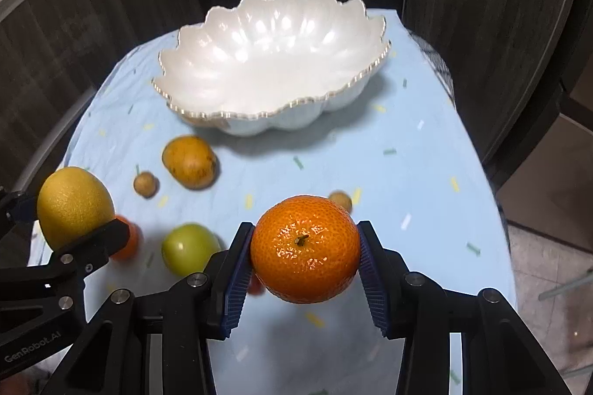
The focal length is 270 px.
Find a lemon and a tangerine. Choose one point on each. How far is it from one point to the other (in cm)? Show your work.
Lemon: pixel (74, 202), depth ≈ 10.2 cm
Tangerine: pixel (304, 246), depth ≈ 9.2 cm
Difference across the image ≈ 12.1 cm
Depth difference = 10.2 − 9.2 = 1.0 cm
Total distance = √(difference across the image² + depth difference²) = √(12.1² + 1.0²) = 12.1 cm
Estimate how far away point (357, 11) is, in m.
0.324
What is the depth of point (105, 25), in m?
0.473
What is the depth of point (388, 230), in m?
0.212
